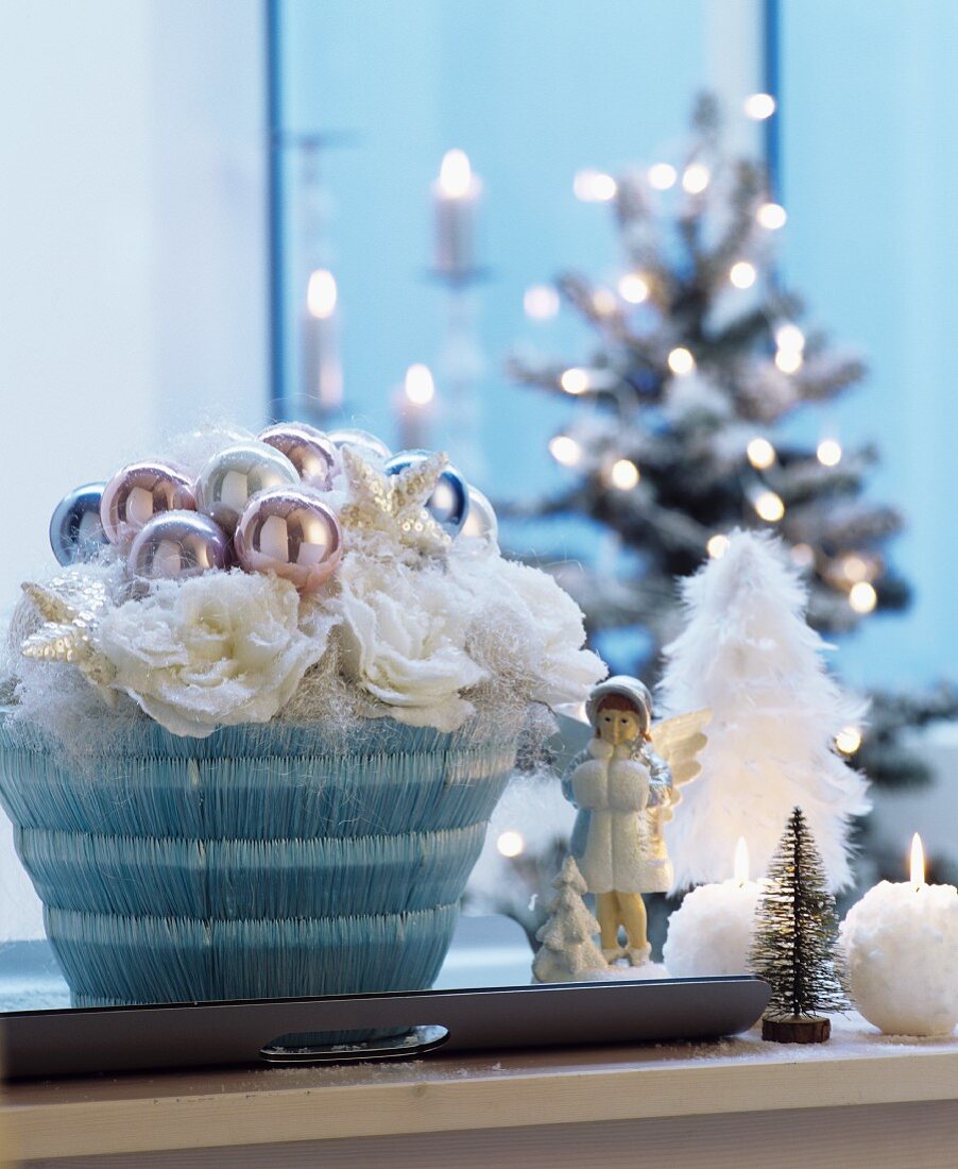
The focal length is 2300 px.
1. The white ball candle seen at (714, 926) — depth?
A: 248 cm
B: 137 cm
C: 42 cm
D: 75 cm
B: 137 cm
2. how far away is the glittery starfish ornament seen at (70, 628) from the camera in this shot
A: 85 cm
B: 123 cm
B: 123 cm
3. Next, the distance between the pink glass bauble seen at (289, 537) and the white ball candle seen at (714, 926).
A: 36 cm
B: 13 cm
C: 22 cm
A: 36 cm
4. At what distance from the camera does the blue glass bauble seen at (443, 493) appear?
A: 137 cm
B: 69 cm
A: 137 cm
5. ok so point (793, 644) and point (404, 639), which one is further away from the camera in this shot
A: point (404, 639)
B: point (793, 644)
B: point (793, 644)
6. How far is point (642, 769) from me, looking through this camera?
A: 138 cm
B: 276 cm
A: 138 cm
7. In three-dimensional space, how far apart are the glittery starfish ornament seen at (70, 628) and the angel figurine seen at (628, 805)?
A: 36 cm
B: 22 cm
A: 36 cm
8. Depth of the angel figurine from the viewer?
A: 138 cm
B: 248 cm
A: 138 cm
